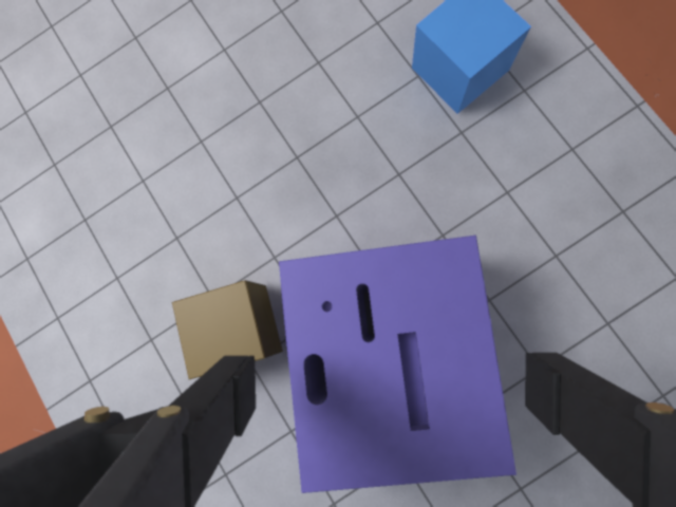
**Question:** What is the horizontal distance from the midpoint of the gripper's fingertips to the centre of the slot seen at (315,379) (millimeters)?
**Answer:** 29

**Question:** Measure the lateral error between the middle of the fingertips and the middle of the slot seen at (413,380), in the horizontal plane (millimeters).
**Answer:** 10

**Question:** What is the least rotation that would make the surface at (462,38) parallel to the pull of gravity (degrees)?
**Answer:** 90

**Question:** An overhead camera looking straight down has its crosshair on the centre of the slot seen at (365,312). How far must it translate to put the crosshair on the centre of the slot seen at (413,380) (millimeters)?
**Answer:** 31

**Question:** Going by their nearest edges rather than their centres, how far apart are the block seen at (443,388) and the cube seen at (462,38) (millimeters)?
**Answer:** 79

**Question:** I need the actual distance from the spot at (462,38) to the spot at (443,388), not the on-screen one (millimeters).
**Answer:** 161

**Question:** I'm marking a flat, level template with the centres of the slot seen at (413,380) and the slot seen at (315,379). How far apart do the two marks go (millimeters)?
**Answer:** 38

